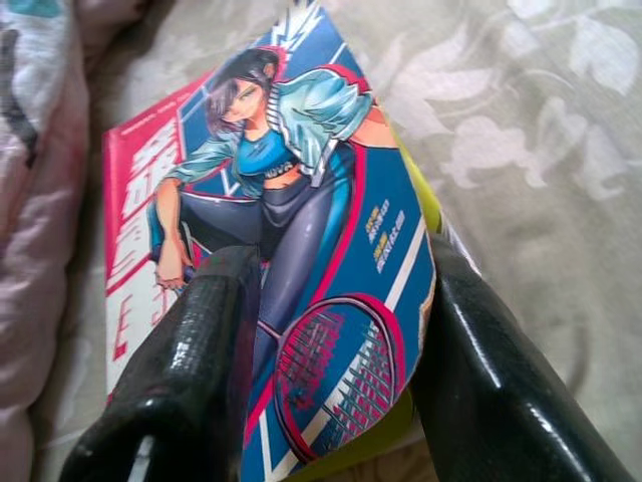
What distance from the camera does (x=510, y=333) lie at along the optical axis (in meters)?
0.062

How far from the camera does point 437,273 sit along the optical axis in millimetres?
82

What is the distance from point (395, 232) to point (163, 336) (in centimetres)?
6.6

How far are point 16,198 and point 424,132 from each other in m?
0.194

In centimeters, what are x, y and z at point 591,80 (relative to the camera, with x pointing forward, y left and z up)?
(13.8, -9.4, 5.4)

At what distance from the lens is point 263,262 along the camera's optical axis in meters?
0.136

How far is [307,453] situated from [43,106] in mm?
231

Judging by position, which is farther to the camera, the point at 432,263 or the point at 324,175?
the point at 324,175

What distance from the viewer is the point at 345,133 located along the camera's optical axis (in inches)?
5.32

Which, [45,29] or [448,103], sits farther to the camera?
[45,29]

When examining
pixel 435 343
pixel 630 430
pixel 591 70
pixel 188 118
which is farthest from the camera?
pixel 188 118

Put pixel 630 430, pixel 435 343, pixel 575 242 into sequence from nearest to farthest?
pixel 435 343 < pixel 630 430 < pixel 575 242

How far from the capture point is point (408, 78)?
0.530 feet

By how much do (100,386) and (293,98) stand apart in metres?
0.142

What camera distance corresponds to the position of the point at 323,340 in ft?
0.348

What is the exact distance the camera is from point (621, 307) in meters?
0.106

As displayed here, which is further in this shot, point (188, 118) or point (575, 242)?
point (188, 118)

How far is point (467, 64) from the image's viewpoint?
162 mm

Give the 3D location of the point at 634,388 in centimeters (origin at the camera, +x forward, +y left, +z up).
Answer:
(9.8, -7.7, -3.7)

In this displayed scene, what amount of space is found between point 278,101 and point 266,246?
2.40 inches

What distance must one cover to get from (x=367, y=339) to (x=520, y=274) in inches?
2.12

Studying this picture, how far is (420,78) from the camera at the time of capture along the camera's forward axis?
0.530 feet

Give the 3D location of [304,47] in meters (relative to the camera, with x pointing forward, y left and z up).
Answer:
(0.165, 0.007, 0.078)
